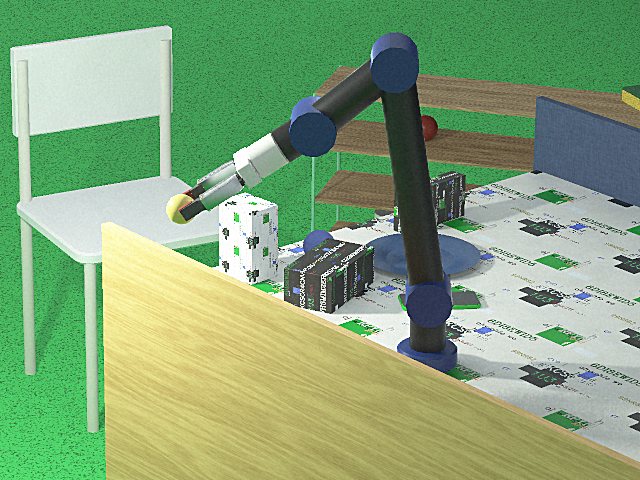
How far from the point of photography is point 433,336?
4955mm

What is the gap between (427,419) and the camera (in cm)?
461.4

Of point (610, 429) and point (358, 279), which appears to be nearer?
point (610, 429)

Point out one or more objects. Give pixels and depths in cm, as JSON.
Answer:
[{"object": "box", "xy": [248, 238], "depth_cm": 533.0}]

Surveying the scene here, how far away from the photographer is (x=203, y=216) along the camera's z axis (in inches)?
255.70

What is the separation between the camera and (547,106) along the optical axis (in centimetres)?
594.8

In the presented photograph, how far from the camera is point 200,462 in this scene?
5162mm

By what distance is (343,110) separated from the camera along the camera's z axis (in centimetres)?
482.2

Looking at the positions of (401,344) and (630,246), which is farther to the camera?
(630,246)

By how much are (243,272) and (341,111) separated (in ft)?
2.125

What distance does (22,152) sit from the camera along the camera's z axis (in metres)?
6.521

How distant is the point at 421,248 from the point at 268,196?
10.151ft

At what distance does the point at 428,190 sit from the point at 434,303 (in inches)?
8.32

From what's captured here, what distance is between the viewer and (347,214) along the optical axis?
783.1 cm

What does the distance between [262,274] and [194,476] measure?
44.7cm

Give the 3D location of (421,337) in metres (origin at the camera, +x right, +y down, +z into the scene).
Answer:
(0.187, 0.180, 4.958)

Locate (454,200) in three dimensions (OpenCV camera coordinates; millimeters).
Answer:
(285, -84, 5706)

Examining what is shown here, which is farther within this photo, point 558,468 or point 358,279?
point 358,279
